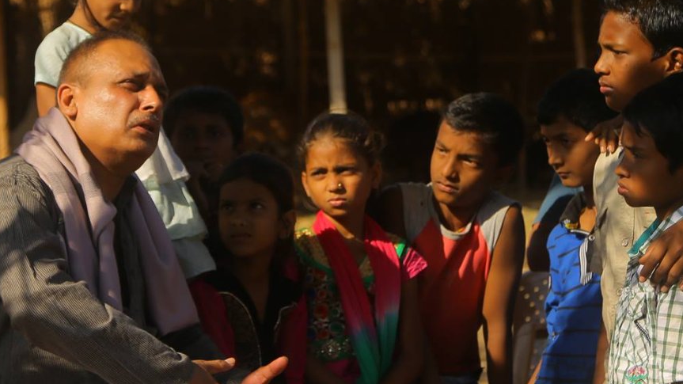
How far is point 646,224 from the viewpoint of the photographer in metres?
3.18

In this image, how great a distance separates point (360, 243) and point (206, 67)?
12.0 m

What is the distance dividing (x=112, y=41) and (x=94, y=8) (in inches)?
41.3

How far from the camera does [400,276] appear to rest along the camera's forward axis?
3865 millimetres

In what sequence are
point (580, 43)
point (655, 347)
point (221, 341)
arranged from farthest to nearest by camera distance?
point (580, 43), point (221, 341), point (655, 347)

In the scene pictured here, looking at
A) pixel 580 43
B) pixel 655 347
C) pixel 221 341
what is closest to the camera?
pixel 655 347

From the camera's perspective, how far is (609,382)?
10.1 ft

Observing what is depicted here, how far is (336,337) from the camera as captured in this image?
378 cm

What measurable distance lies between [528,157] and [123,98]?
1238 cm

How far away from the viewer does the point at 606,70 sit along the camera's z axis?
3.35m

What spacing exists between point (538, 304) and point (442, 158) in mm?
595

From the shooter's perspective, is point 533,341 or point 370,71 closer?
point 533,341

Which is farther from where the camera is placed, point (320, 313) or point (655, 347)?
point (320, 313)

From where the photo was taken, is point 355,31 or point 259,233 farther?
point 355,31

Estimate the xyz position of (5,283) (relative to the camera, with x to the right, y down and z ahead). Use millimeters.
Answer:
(-736, 201, 2926)

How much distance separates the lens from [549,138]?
12.5 feet

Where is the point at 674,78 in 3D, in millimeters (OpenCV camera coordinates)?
(725, -247, 3000)

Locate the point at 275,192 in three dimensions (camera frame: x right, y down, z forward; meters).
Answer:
(-0.18, 0.00, 3.68)

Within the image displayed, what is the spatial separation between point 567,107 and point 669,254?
1042 millimetres

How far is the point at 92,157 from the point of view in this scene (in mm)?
3271

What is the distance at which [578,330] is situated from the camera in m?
3.76

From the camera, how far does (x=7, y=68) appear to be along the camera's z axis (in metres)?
14.2

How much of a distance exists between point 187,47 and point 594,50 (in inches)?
183
